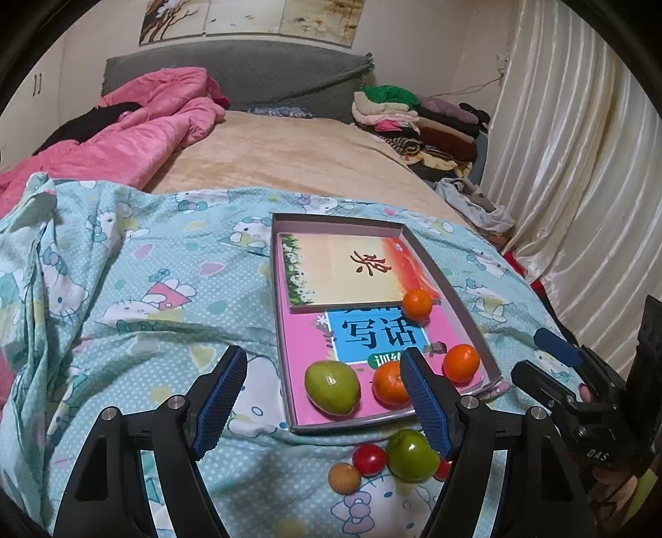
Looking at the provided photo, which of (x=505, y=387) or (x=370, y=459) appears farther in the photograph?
(x=505, y=387)

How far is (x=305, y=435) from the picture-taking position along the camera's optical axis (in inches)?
6.59

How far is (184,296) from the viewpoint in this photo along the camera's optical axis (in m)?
0.246

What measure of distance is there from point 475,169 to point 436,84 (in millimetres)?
862

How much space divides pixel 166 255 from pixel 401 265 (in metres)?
0.328

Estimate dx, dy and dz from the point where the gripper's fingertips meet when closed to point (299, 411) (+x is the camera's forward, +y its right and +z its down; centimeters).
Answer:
(6.3, -2.2, 7.2)

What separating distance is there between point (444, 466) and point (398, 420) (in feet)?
0.223

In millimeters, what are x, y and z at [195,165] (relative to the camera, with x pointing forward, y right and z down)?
(545, -334, -302)

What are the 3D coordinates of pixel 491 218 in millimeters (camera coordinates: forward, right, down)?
(1132, 889, -350)

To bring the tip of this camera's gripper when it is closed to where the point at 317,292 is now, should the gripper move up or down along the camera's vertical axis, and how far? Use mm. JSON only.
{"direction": "up", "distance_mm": 25}

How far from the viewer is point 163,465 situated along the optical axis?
4.4 centimetres

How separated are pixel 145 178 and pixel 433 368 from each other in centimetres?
58.9

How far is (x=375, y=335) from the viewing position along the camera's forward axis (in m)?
0.271

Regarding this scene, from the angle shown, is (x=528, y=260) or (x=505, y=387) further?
(x=528, y=260)

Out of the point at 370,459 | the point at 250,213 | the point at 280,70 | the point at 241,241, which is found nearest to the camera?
the point at 370,459

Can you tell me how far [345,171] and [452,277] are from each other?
0.465 m

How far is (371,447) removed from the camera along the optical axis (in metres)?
0.173

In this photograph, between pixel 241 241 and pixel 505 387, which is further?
pixel 241 241

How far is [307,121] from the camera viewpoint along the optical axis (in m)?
1.341

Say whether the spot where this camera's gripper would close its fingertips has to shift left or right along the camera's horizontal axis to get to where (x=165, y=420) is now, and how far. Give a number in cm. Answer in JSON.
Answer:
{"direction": "left", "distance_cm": 5.1}

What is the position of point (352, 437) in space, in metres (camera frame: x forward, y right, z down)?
(0.176, 0.021, 0.122)

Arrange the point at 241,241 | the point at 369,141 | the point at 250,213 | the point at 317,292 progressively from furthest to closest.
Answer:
1. the point at 369,141
2. the point at 250,213
3. the point at 241,241
4. the point at 317,292

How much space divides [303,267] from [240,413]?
189 mm

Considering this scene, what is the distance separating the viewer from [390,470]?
0.169m

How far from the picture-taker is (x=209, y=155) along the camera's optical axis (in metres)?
0.609

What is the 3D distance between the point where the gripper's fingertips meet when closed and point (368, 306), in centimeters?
17.5

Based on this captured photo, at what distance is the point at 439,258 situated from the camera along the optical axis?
0.417m
